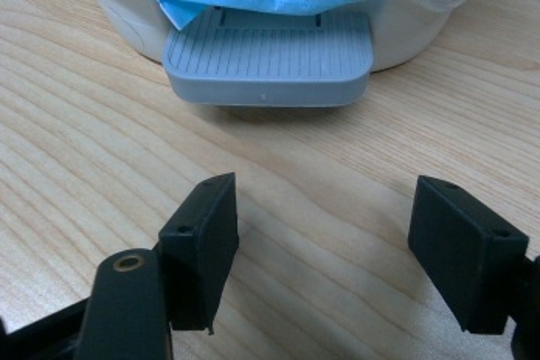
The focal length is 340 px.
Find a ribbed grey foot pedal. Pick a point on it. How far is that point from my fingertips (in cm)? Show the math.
Where the fingertips would meet: at (317, 205), depth ≈ 11.2 cm
Ribbed grey foot pedal: at (247, 58), depth ≈ 10.8 cm
Forward = object depth − fingertip depth = 10.8 − 11.2 = -0.4 cm
Right of the fingertips ≈ -2.3 cm
Down from the fingertips ≈ -4.8 cm
Distance = √(forward² + right² + down²) = √((-0.4)² + (-2.3)² + (-4.8)²) = 5.3 cm
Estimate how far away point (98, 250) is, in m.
0.107
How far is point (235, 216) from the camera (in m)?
0.095
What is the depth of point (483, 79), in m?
0.147
